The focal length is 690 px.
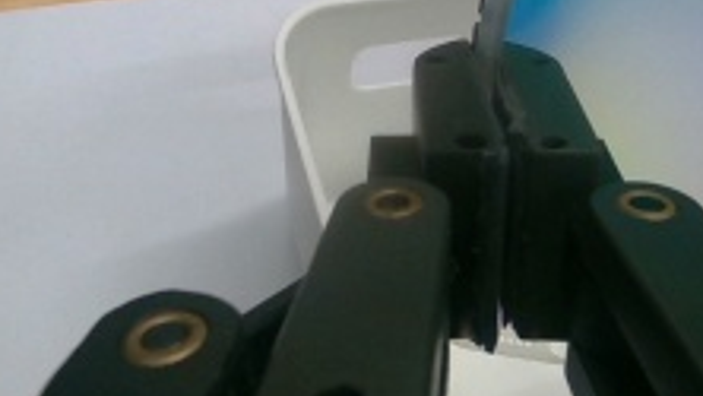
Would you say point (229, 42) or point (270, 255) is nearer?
point (270, 255)

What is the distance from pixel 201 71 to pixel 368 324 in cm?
25.8

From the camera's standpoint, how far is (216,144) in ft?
0.94

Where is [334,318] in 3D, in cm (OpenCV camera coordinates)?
(-0.1, 1.1, 6.4)

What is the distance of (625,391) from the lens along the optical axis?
0.243 feet

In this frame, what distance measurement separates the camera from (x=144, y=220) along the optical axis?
26.8 centimetres

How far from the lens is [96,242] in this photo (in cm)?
26.2

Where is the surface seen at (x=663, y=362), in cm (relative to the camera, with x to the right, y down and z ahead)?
(2.8, 1.5, 6.0)

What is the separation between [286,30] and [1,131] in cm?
14.7

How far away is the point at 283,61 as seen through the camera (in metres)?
0.19

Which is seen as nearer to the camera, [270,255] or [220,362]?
[220,362]

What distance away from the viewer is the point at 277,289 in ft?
0.85

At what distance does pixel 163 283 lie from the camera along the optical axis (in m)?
0.26

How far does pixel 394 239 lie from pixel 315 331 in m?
0.02

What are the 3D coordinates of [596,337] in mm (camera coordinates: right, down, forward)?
(29, 17, 80)

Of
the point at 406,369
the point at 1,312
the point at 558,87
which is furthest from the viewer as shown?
the point at 1,312

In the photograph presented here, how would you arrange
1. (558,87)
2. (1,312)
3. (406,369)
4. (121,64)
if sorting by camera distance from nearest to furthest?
(406,369) < (558,87) < (1,312) < (121,64)

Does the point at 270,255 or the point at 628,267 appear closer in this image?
the point at 628,267

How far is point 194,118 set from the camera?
29.2 cm

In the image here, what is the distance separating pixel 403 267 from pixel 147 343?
25mm

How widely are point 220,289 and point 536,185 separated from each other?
18.9 cm

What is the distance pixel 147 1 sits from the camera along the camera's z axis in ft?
1.05

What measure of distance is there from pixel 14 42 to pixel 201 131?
3.53 inches
